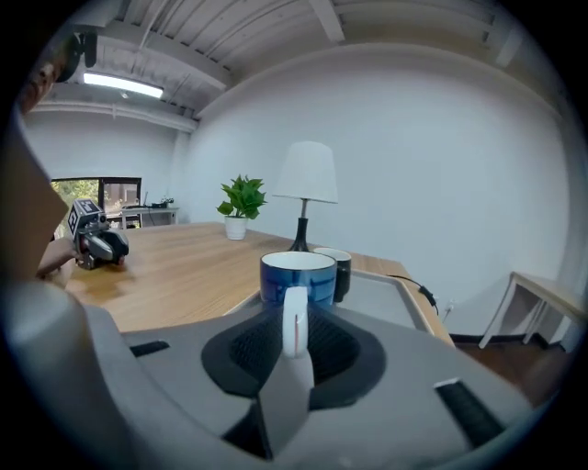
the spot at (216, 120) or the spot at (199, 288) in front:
spot at (199, 288)
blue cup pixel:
(298, 274)
